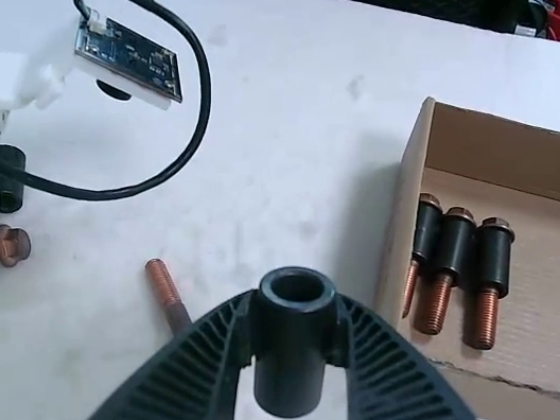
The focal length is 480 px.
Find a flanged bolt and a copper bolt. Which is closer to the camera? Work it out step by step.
Flanged bolt: at (495, 239), depth: about 25.1 cm
Copper bolt: at (10, 247), depth: about 22.3 cm
Depths: 22.3 < 25.1
Closer: copper bolt
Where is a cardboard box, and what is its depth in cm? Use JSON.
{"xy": [559, 377], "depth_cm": 22.9}
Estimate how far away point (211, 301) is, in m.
0.23
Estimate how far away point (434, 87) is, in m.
0.36
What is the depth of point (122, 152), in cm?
28.5
